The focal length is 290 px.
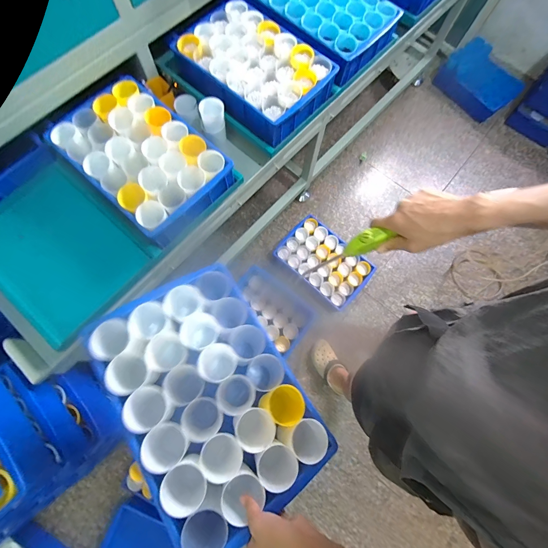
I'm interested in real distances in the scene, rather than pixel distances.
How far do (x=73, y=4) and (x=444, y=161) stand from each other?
1694 millimetres

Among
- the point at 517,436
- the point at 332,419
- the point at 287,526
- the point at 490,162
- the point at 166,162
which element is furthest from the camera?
the point at 490,162

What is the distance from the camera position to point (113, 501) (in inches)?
42.84

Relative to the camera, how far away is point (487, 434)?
20.0 cm

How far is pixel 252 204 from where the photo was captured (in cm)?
144.0

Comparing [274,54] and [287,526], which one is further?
[274,54]

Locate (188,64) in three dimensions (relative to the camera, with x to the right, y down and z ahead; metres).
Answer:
(-0.234, -0.571, 0.781)

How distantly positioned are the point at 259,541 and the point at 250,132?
860 mm

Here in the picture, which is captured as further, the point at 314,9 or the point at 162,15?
the point at 314,9

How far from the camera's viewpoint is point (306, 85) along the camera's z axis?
29.62 inches

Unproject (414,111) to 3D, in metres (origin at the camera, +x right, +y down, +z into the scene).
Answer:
(0.778, -0.897, 1.584)

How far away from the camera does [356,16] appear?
0.814 meters

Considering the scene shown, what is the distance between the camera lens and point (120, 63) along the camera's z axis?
0.737 metres

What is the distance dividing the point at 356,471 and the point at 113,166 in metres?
1.345

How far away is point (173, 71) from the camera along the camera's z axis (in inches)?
32.52

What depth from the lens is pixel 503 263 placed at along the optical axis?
54.56 inches

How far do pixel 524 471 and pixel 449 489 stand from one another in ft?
0.170

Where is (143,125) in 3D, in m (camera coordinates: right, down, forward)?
(-0.332, -0.378, 0.728)

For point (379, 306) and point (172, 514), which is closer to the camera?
point (172, 514)

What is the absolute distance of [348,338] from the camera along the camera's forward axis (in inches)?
50.39

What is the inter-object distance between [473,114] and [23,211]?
2092 millimetres

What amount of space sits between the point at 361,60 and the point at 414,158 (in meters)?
0.900

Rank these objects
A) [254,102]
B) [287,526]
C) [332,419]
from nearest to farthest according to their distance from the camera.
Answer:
[287,526] < [254,102] < [332,419]
